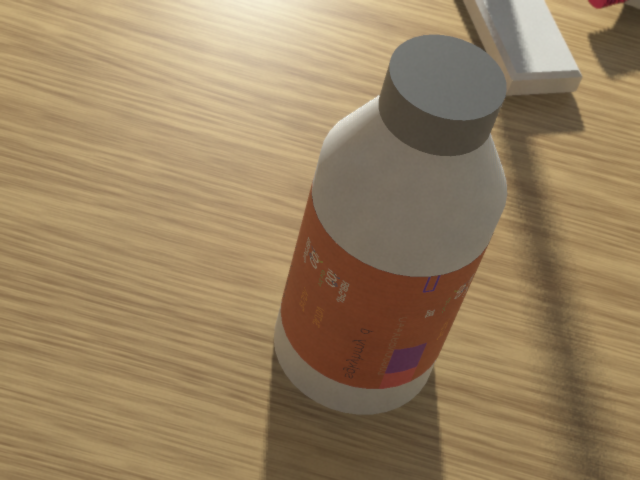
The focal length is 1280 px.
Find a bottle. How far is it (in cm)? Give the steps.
Location: (394, 229)
Edge pixels: (311, 187), (480, 260)
Apparent size = sqrt((480 - 311)^2 + (260 - 187)^2) = 184 px
Actual size ≈ 5.0 cm
Depth = focal length * actual size / apparent size = 1280 * 5.0 / 184 = 34.8 cm
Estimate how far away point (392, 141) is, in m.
0.32
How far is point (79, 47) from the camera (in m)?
0.47
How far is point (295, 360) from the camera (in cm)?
38.8
